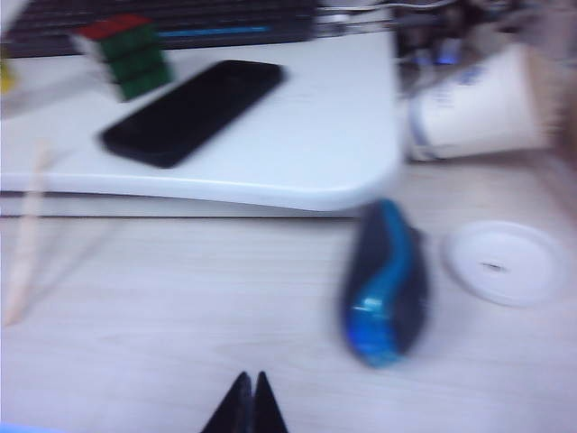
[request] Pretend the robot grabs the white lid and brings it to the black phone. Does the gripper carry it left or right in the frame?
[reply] left
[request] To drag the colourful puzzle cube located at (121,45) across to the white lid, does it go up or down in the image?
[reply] down
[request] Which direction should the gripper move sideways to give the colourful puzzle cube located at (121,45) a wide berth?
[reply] right
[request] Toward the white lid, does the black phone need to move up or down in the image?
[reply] down
